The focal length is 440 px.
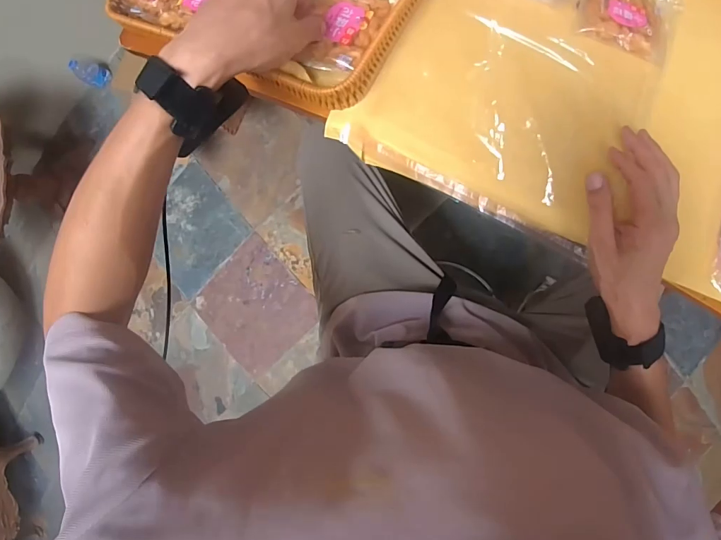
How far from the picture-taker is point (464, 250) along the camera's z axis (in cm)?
110.0

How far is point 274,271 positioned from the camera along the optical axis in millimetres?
1170

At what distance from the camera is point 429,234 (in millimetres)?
1109

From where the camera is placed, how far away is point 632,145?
0.31m

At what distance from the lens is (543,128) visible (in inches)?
13.79

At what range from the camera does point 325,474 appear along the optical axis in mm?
228

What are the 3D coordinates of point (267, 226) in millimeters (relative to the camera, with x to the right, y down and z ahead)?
(-257, -118, 1172)

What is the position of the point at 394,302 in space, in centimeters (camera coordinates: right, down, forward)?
(4.2, 4.0, 53.6)

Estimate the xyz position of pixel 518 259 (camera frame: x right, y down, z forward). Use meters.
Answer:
(0.398, -0.026, 1.053)

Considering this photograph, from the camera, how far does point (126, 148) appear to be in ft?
0.77

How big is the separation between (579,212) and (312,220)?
376 mm

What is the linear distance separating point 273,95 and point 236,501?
0.35 metres

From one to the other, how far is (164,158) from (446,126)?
9.37 inches

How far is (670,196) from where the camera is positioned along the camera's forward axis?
290 millimetres

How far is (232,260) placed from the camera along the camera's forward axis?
1189mm

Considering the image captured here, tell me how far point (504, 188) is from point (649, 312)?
0.17 m
